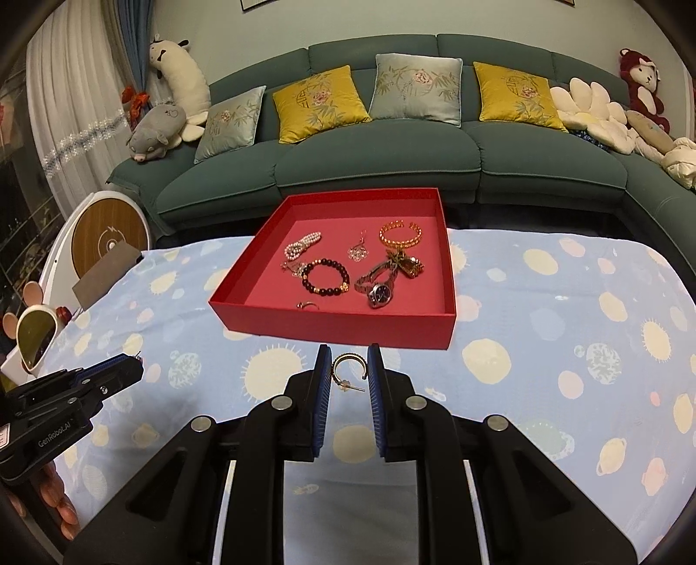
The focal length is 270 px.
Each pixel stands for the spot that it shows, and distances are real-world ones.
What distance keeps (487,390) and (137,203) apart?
1495mm

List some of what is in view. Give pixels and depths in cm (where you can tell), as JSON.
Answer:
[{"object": "pendant", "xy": [358, 252], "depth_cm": 35.2}, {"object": "small ring", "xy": [306, 304]}, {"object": "mirror", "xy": [35, 339]}, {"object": "watch", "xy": [379, 287], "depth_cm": 27.1}, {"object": "green sofa", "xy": [392, 165], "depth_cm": 76.9}, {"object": "gold bead bracelet", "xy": [400, 235]}]

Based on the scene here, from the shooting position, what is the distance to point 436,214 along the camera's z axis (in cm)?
36.4

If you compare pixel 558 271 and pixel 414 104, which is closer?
pixel 558 271

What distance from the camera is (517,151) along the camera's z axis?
669mm

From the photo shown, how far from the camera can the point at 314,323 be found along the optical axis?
0.234 metres

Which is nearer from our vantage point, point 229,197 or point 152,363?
point 152,363

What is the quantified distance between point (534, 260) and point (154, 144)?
1.500 m

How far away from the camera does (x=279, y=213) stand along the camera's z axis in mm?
392

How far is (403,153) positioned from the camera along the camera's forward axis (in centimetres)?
76.0

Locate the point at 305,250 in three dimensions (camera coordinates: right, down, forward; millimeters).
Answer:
(-61, -45, 377)

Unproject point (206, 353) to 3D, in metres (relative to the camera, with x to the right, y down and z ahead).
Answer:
(-0.160, 0.080, 0.266)

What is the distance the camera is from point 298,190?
2.880 feet

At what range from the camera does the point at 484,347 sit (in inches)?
8.55

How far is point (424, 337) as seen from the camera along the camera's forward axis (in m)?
0.217

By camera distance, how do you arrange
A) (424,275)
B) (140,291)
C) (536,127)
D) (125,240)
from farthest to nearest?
1. (125,240)
2. (536,127)
3. (140,291)
4. (424,275)

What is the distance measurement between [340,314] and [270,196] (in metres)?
0.827

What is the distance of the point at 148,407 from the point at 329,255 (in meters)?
0.304
